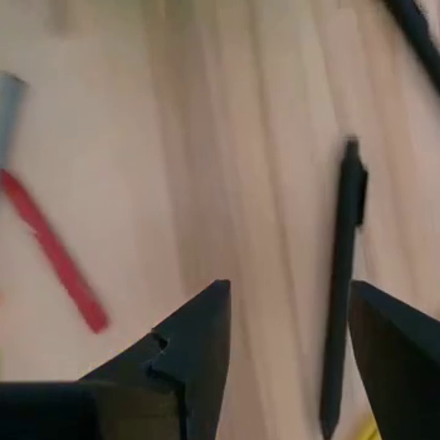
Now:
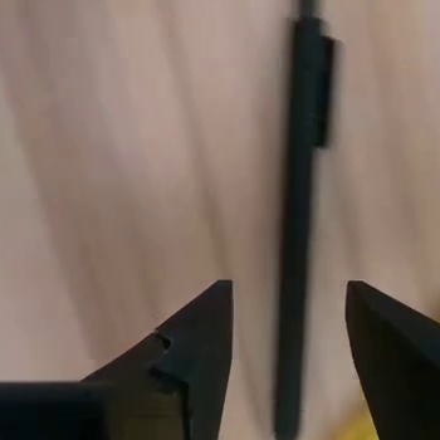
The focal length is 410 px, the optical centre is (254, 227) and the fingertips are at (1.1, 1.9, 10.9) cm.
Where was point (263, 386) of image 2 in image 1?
[314, 406]
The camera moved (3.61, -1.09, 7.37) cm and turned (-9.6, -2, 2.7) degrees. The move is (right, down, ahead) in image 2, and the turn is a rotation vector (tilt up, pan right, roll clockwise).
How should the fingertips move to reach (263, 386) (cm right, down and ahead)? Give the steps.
Match in image 1: (314, 406)
Lens distortion: small
With the camera's turn undone = (314, 406) rotated by (9.6, 2, -2.7) degrees = (331, 327)
Shift in x = 331 - 263 = 68 px
Pixels from centre = 331 - 254 = 77 px
Depth = (focal length * move right - pixels from centre * move ahead) / shift = (410 * 3.61 - 77 * 7.37) / 68 = (1480.1 - 567.49) / 68 = 912.61 / 68 = 13.4 cm
Right of the camera = (x - centre x) * depth / focal length = (263 - 254) * 13.4 / 410 = 0.3 cm
Down from the camera = (y - centre y) * depth / focal length = (386 - 227) * 13.4 / 410 = 5.2 cm
Offset = (right, down, depth) - fingertips = (0.3, 5.2, 13.4) - (1.1, 1.9, 10.9) = (-0.8, 3.3, 2.5) cm
Between the fingers? no
